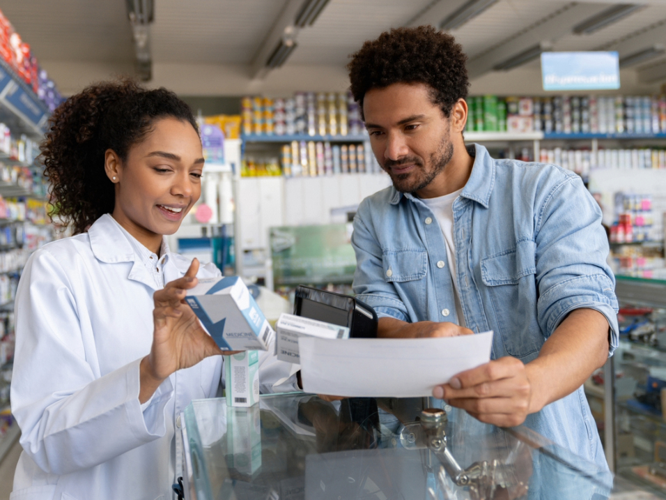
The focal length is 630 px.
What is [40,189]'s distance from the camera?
6887mm

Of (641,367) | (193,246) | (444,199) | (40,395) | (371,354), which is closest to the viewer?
(371,354)

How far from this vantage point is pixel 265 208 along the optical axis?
735 centimetres

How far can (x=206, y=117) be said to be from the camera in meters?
7.75

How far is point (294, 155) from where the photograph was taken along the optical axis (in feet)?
25.2

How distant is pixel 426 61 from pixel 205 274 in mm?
779

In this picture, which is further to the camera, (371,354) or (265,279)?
(265,279)

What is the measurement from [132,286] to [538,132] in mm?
7371

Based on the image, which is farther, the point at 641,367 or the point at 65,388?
the point at 641,367

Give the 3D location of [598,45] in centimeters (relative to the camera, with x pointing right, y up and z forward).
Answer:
(360, 276, 848)

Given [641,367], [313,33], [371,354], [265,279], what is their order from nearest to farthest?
[371,354]
[641,367]
[265,279]
[313,33]

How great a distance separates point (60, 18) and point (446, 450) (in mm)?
7193

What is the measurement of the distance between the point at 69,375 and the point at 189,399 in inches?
13.8

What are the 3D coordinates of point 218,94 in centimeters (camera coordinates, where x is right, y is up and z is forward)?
(-156, 212, 868)

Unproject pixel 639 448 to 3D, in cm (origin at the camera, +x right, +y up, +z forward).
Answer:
(176, -114, 359)

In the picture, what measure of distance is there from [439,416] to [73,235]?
1.12m

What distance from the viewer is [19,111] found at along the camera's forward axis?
519 cm

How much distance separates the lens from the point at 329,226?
5.19 m

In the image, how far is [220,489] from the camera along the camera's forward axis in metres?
0.93

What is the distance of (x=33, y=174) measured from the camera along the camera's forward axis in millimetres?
6719

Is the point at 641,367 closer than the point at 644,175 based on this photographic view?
Yes

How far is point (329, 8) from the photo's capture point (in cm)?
678

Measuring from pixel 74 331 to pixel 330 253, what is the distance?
154 inches
